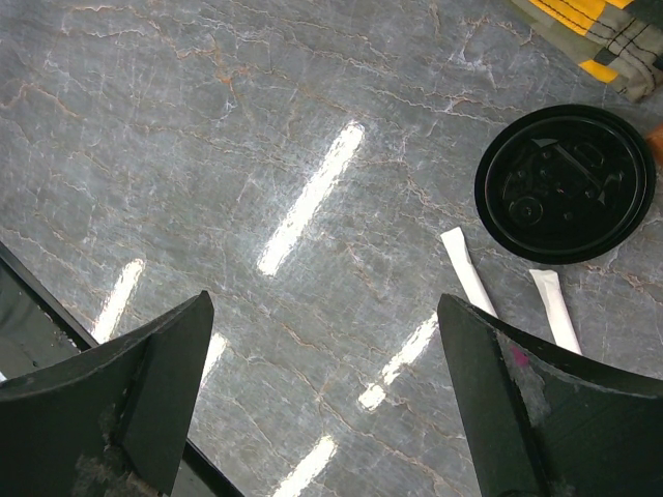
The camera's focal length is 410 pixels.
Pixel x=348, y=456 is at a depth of 331 mm.
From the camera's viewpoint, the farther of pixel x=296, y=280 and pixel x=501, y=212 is pixel x=296, y=280.
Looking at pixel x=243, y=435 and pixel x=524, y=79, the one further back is pixel x=243, y=435.
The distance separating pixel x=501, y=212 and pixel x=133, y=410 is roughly 228 mm.
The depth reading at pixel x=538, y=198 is 249 mm.
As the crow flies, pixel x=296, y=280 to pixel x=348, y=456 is 151 mm.
